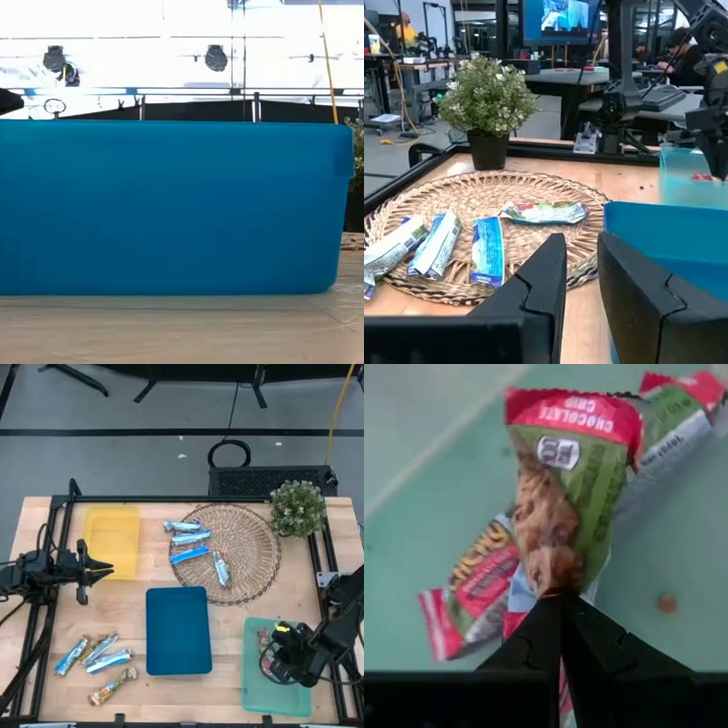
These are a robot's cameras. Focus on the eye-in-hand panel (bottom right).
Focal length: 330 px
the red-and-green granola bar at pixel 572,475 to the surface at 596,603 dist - 6.1 cm.
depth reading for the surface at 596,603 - 13.4 cm.
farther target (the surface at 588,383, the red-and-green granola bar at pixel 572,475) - The surface at 588,383.
